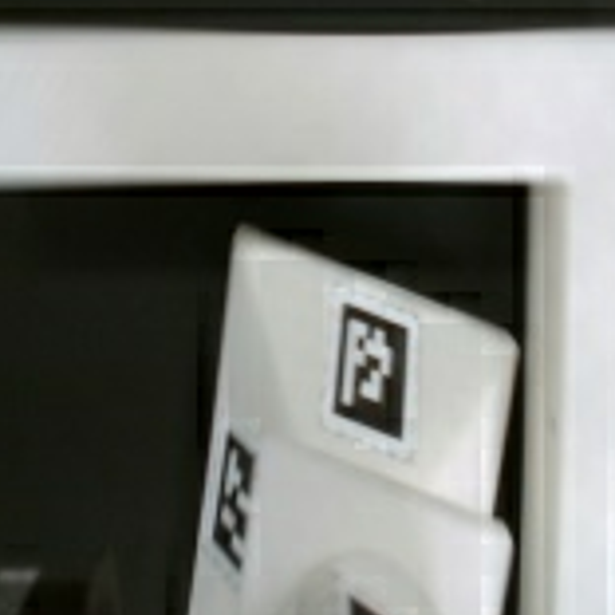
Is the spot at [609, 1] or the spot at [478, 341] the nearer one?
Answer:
the spot at [478, 341]
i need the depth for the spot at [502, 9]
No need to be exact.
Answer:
18 cm
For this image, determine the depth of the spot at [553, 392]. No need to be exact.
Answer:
17 cm
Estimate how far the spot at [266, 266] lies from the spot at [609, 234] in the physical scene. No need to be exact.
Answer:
9 cm
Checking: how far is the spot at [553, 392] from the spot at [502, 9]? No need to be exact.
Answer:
7 cm
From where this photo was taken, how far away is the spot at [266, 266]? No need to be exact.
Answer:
16 cm
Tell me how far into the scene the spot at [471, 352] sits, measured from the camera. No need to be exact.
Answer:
15 cm
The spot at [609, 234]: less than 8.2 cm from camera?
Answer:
no
